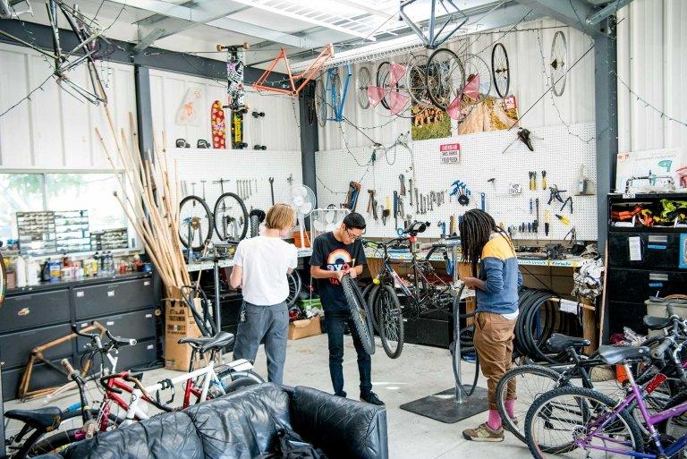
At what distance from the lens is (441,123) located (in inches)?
287

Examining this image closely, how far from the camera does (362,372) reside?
4.64 m

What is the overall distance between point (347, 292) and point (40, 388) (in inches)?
123

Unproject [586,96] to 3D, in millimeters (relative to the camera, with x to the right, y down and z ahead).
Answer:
(2455, -1348, 6094)

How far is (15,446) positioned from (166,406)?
0.83m

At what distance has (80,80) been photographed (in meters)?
6.23

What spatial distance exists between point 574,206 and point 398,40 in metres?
2.49

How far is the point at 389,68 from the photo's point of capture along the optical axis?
25.0ft

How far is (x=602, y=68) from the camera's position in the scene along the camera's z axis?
18.8 feet

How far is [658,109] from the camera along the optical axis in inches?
220

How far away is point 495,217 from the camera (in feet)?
22.5

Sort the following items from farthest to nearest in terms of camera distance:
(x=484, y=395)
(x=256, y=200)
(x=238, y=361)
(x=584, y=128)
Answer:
(x=256, y=200) > (x=584, y=128) > (x=484, y=395) > (x=238, y=361)

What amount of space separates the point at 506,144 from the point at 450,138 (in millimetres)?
749

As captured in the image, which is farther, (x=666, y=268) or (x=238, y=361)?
(x=666, y=268)

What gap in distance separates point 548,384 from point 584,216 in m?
2.31

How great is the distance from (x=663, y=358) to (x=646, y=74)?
11.2ft

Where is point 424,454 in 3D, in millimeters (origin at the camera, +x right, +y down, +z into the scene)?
(522, 1453, 3885)

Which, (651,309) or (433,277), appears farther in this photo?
(433,277)

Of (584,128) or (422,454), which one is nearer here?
(422,454)

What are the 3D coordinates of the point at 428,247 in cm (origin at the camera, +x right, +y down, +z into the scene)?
(94, 20, 673)

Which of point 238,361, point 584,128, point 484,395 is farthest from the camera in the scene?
point 584,128

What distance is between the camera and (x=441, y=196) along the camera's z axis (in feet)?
23.8

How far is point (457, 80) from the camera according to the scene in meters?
7.05
